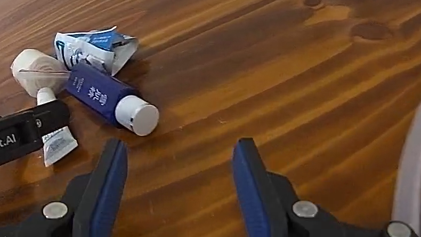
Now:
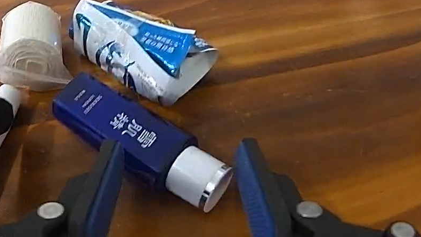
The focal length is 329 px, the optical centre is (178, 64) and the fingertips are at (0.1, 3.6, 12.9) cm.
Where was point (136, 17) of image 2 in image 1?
[89, 33]
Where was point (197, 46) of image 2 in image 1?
[126, 39]
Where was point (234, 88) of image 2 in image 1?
[152, 58]
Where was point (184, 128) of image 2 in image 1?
[121, 83]
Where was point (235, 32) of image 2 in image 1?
[154, 29]
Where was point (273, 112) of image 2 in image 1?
[175, 61]
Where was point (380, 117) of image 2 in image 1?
[247, 45]
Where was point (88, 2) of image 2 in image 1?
[61, 34]
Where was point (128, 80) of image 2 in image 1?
[89, 67]
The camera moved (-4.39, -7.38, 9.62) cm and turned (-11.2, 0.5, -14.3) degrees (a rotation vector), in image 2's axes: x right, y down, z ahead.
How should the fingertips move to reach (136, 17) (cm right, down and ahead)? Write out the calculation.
Match in image 1: (89, 33)
Lens distortion: small
Without the rotation = (89, 33) rotated by (11.2, -0.5, 14.3) degrees = (101, -56)
Shift in y = -56 − 17 = -73 px
Pixels from centre = -56 − 64 = -120 px
Depth = (focal length × move down − pixels from centre × move ahead) / shift = (329 × (-7.38) − (-120) × 9.62) / (-73) = (-2428.02 − (-1154.4)) / (-73) = -1273.62 / (-73) = 17.4 cm
Right of the camera = (x − centre x) × depth / focal length = (136 − 178) × 17.4 / 329 = -2.2 cm
Down from the camera = (y − centre y) × depth / focal length = (17 − 64) × 17.4 / 329 = -2.5 cm
From the fingertips = (right, down, depth) − fingertips = (-2.2, -2.5, 17.4) − (0.1, 3.6, 12.9) = (-2.3, -6.1, 4.5) cm
Between the fingers? no
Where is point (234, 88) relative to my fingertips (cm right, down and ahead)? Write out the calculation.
Match in image 1: (152, 58)
Lens distortion: small
Without the rotation = (152, 58) rotated by (11.2, -0.5, 14.3) degrees = (159, -14)
Shift in y = -14 − 88 = -102 px
Pixels from centre = -14 − 64 = -78 px
Depth = (focal length × move down − pixels from centre × move ahead) / shift = (329 × (-7.38) − (-78) × 9.62) / (-102) = (-2428.02 − (-750.36)) / (-102) = -1677.66 / (-102) = 16.4 cm
Right of the camera = (x − centre x) × depth / focal length = (234 − 178) × 16.4 / 329 = 2.8 cm
Down from the camera = (y − centre y) × depth / focal length = (88 − 64) × 16.4 / 329 = 1.2 cm
From the fingertips = (right, down, depth) − fingertips = (2.8, 1.2, 16.4) − (0.1, 3.6, 12.9) = (2.7, -2.4, 3.5) cm
Between the fingers? no
